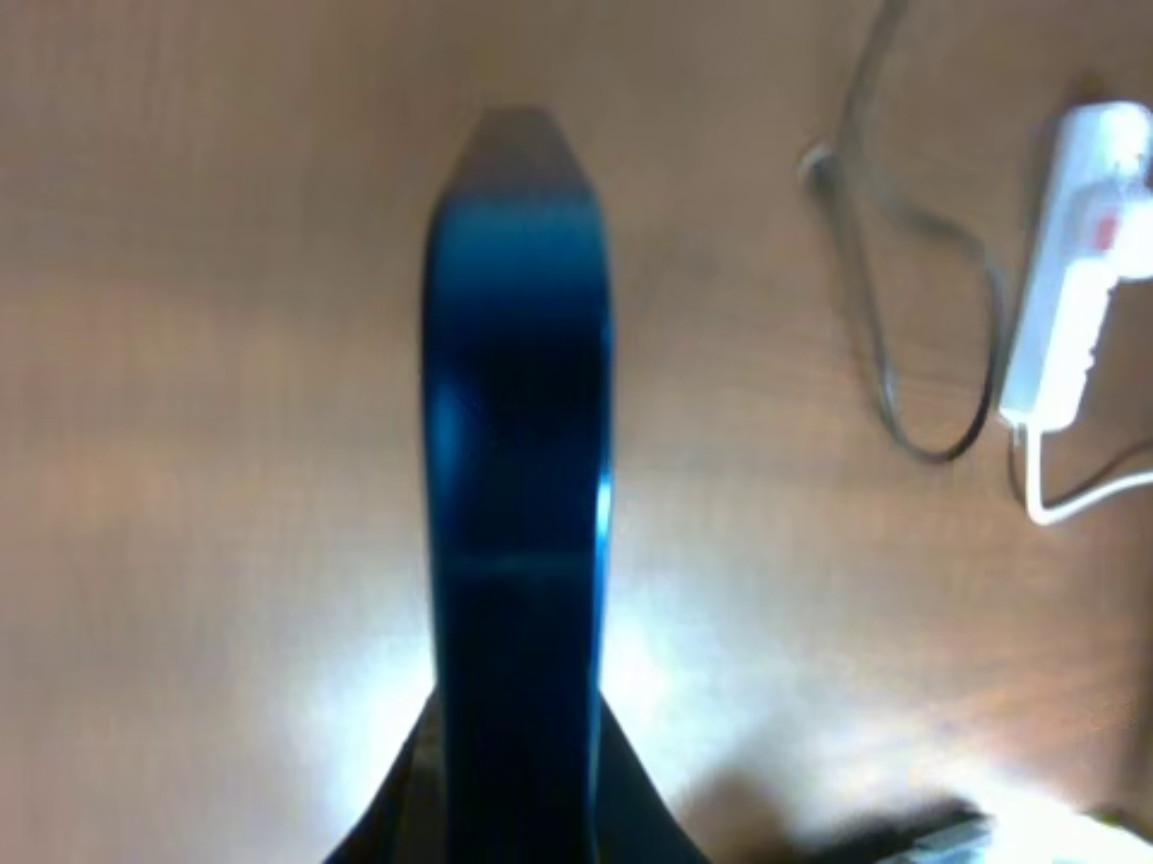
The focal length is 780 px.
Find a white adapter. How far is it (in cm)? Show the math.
Location: (1108, 241)
Edges: (1067, 425), (1139, 106)
Size in pixels = sqrt((1139 - 1067)^2 + (425 - 106)^2) = 327 px
Actual size: about 20.3 cm
Depth = focal length * actual size / size in pixels = 780 * 20.3 / 327 = 48.4 cm
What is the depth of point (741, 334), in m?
0.386
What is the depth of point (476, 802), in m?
0.061
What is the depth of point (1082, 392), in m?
0.579
